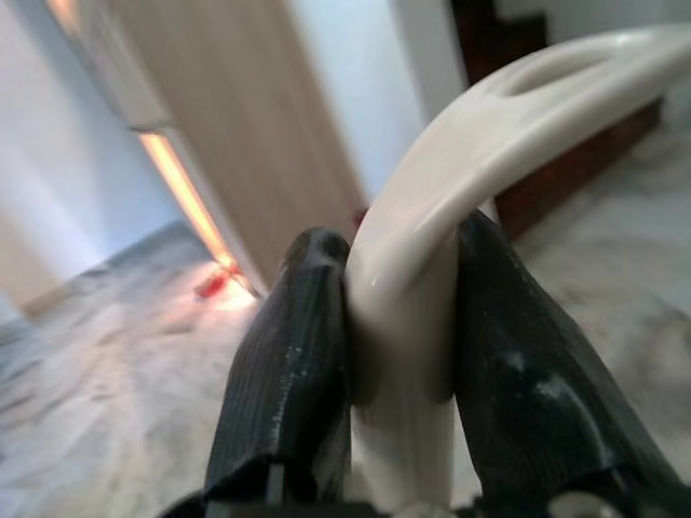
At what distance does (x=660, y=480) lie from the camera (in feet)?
0.227

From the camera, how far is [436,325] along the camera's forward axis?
0.221 feet

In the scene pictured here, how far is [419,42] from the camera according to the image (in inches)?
36.81

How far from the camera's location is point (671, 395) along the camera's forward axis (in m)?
0.853

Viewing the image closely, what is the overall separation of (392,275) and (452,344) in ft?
0.056

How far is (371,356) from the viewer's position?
0.236ft

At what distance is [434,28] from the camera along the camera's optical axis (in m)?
0.943

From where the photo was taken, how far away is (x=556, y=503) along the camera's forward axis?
73mm

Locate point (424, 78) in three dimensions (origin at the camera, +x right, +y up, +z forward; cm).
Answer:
(17.8, 38.1, 96.5)

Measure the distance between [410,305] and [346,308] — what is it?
12 millimetres

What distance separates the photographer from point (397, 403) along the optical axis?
0.075 meters

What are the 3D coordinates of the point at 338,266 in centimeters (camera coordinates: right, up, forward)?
(-0.1, -0.3, 7.8)

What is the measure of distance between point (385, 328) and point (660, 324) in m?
1.141

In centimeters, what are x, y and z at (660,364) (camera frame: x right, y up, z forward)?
(65.4, -23.9, 89.7)

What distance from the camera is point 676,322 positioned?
3.123ft
